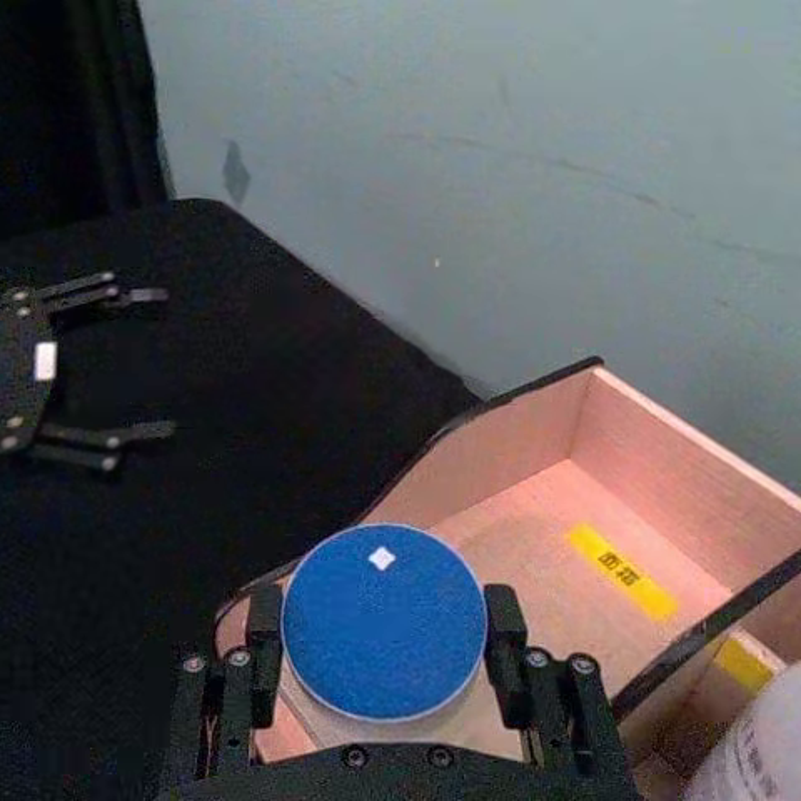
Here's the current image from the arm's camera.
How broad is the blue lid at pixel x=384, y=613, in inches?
My estimate is 1.8 inches.
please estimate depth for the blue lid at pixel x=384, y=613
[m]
Depth: 0.151 metres.
